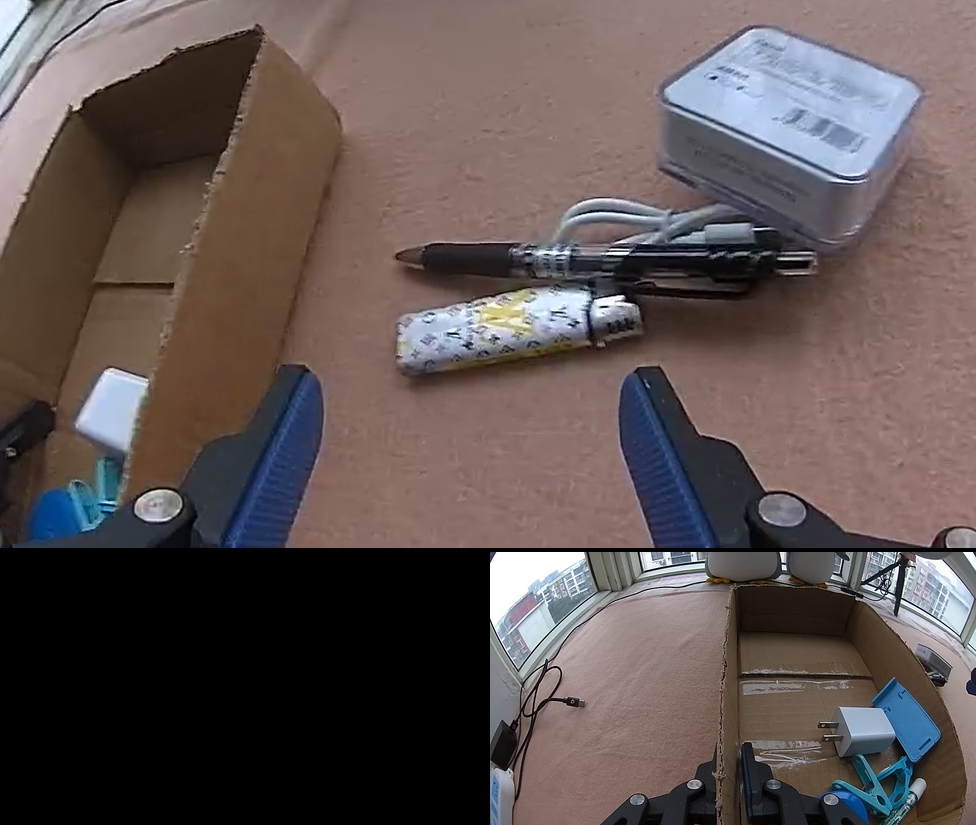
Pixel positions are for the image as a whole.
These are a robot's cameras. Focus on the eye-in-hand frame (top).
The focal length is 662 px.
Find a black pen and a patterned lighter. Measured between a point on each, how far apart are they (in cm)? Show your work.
Black pen: at (616, 261), depth ≈ 19.3 cm
Patterned lighter: at (519, 328), depth ≈ 20.4 cm
Offset across the image ≈ 3.5 cm
Depth offset = 20.4 - 19.3 = 1.1 cm
Straight-line distance = √(offset across the image² + depth offset²) = √(3.5² + 1.1²) = 3.7 cm
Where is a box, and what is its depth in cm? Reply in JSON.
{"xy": [252, 196], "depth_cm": 23.4}
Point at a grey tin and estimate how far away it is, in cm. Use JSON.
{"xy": [791, 131], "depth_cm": 16.1}
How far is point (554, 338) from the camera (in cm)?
19.8
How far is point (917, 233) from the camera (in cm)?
17.2
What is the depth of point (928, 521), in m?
0.13
